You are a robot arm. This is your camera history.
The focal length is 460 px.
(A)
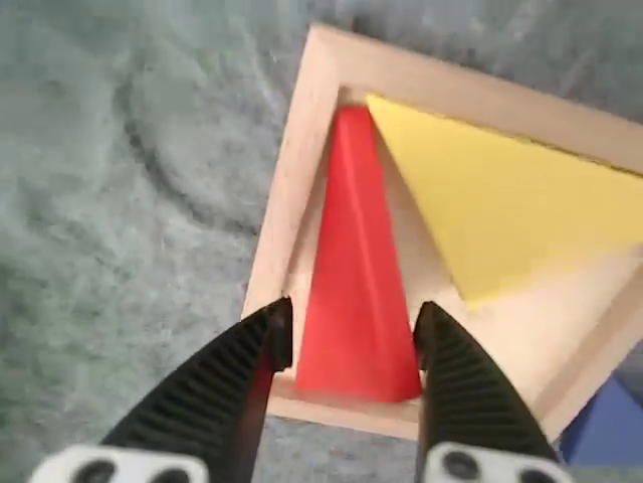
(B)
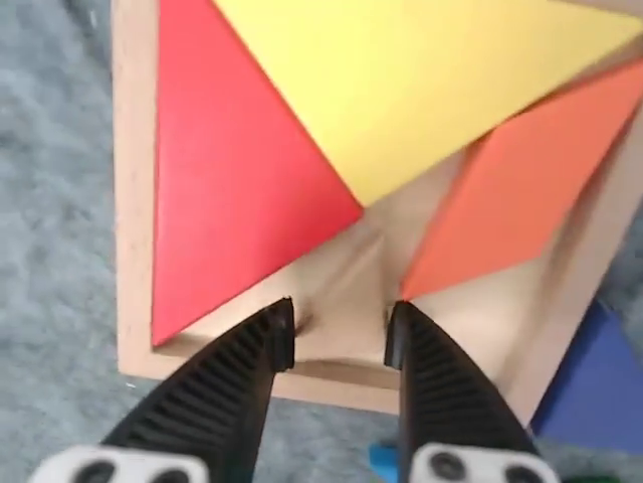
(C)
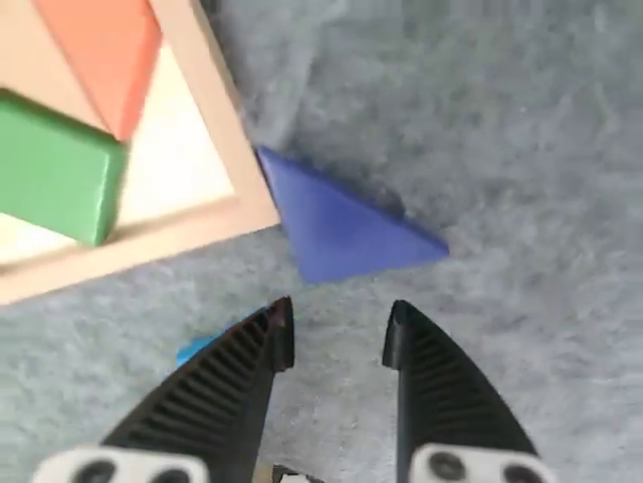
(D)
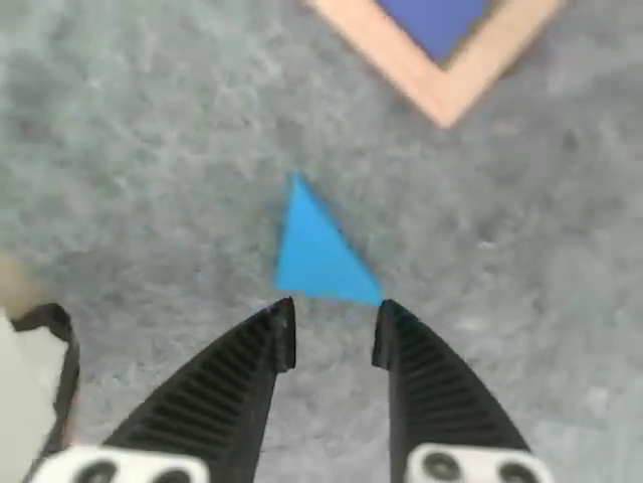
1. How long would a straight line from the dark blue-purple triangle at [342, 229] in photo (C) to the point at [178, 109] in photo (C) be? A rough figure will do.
2 inches.
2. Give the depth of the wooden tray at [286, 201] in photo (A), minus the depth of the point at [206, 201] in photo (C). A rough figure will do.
-1 inch.
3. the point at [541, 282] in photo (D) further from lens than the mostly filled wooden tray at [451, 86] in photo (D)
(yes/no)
Yes.
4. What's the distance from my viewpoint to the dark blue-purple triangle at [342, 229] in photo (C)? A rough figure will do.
5 inches.
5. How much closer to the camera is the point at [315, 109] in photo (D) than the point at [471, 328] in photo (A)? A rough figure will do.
1 inch.
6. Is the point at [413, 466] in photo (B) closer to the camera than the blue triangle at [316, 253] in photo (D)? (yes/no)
Yes.
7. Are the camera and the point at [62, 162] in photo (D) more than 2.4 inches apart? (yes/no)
Yes.
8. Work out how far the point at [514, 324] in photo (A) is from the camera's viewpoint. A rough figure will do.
6 inches.
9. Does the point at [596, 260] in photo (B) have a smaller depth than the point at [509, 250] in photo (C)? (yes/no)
Yes.
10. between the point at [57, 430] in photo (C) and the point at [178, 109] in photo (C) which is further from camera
The point at [57, 430] in photo (C).
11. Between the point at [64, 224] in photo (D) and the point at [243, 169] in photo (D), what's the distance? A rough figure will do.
2 inches.
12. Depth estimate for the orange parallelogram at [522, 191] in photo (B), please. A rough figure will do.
4 inches.
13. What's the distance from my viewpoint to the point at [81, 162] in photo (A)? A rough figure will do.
5 inches.
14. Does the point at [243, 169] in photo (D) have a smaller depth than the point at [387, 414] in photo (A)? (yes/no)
Yes.
